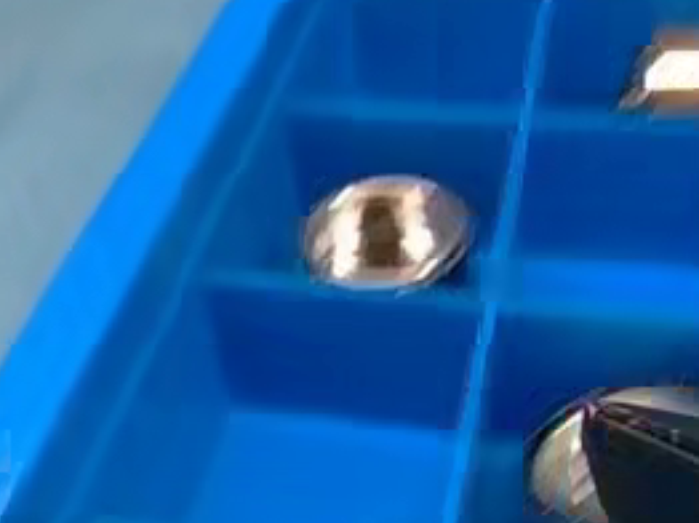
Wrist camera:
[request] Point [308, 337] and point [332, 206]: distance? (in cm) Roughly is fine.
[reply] 4
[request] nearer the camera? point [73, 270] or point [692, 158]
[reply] point [73, 270]
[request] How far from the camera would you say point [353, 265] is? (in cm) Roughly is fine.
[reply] 20
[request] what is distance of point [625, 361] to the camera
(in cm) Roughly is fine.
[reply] 17
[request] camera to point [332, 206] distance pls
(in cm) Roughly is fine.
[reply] 21
